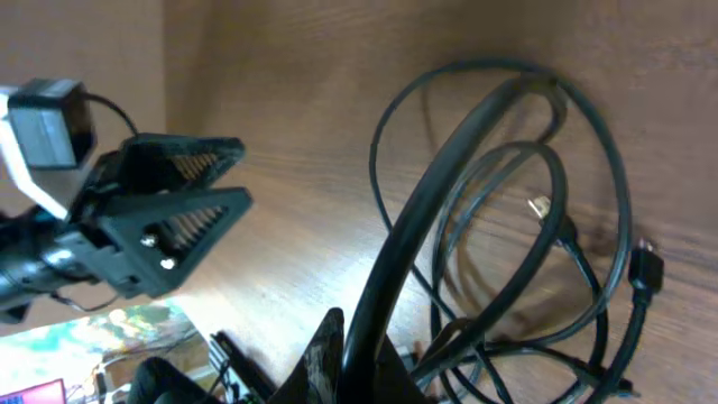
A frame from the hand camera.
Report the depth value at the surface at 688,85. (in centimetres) About 17.9 cm
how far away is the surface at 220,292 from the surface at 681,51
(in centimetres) About 69.0 cm
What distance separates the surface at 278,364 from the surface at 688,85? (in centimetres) About 52.9 cm
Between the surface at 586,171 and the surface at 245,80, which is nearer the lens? The surface at 586,171
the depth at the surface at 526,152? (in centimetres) About 23.6 cm
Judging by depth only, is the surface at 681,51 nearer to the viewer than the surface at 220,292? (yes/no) Yes
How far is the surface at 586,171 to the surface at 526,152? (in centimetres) About 3.6 cm
